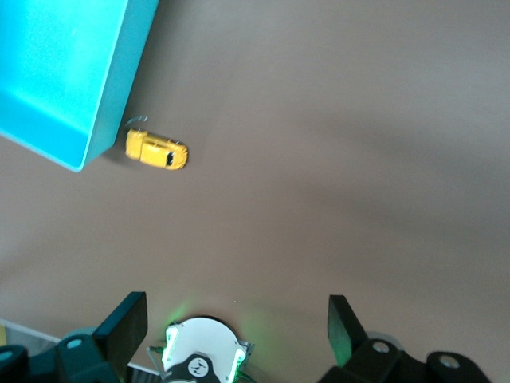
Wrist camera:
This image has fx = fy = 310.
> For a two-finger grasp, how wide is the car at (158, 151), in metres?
0.052 metres
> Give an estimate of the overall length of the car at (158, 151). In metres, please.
0.106 metres
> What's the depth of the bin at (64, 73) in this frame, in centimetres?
51.4 centimetres
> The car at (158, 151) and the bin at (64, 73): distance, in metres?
0.206 metres
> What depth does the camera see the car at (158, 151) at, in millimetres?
516 millimetres
